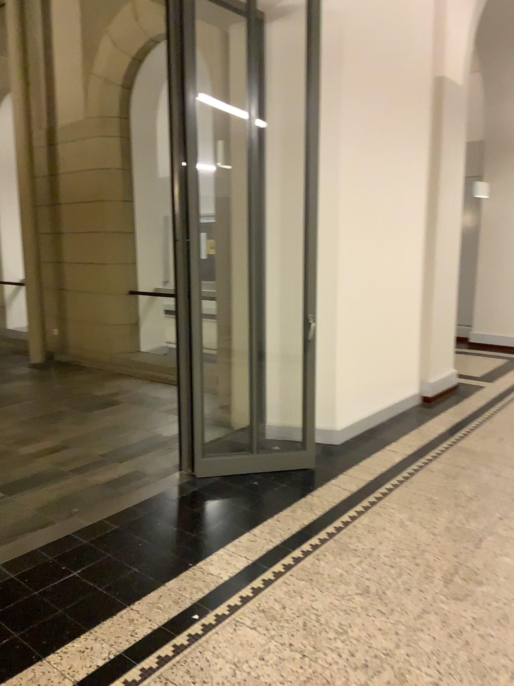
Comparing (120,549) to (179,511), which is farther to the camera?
(179,511)

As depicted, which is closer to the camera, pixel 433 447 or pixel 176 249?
pixel 176 249

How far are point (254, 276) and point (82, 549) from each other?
1.88 m

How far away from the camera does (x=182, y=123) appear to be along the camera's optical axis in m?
3.39

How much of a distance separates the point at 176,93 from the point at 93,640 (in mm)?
2868

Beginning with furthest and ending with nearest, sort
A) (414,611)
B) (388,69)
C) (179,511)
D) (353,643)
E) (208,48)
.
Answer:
1. (388,69)
2. (208,48)
3. (179,511)
4. (414,611)
5. (353,643)

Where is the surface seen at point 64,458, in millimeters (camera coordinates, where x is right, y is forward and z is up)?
(-1375, 4090, -880)

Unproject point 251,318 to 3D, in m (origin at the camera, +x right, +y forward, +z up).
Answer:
(-0.03, 3.76, 0.11)

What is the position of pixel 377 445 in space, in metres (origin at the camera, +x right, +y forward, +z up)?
(0.93, 4.37, -0.84)

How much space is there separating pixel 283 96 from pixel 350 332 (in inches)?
71.1

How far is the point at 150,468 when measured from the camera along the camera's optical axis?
3.91 meters

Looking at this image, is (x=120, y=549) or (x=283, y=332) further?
(x=283, y=332)

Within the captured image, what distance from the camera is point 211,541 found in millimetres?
2949

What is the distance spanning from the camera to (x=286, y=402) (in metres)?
4.47

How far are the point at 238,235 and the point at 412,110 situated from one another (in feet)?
7.83

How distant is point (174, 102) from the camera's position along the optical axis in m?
3.39

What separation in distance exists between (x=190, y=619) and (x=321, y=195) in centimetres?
284

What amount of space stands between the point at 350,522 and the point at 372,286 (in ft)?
6.92

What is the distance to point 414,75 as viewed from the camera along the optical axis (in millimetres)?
4902

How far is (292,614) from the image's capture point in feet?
7.83

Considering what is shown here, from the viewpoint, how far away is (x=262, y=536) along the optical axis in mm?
3002

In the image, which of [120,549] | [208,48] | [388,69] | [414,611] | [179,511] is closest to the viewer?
[414,611]

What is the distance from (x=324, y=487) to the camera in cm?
359
